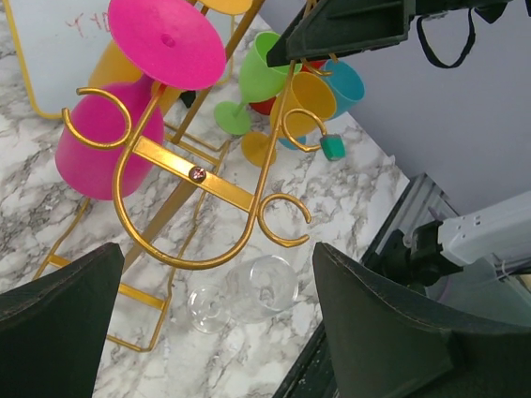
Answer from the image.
The whiteboard @ (43, 42) sideways from the fingers: how far?
1. right by 23 cm
2. left by 23 cm
2
how much further forward from the gripper tips to the whiteboard @ (43, 42)
1. 21 cm
2. 37 cm
2
